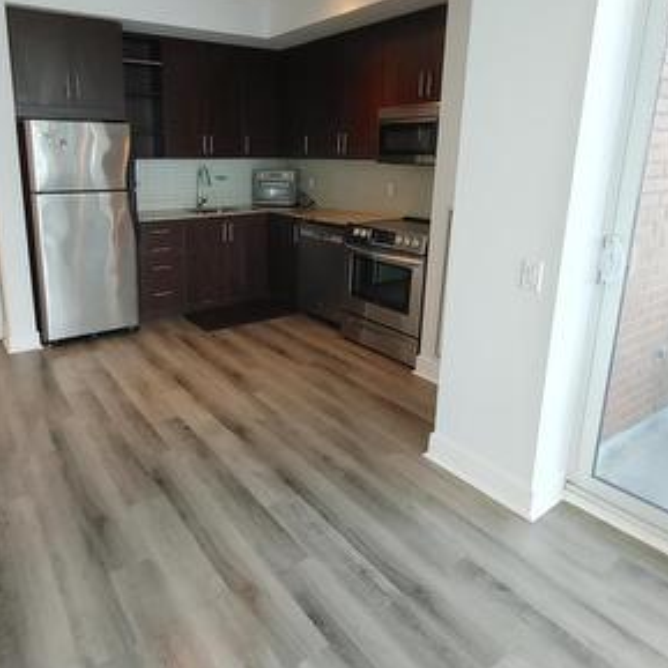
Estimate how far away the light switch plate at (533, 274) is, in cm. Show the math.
Edge pixels: (532, 259), (532, 293)
Physical span ≈ 14.2 cm
Span in pixels = 293 − 259 = 34 px
Focal length ≈ 510 px
Distance = focal length × physical span / span in pixels = 510 × 14.2 / 34 = 213.0 cm
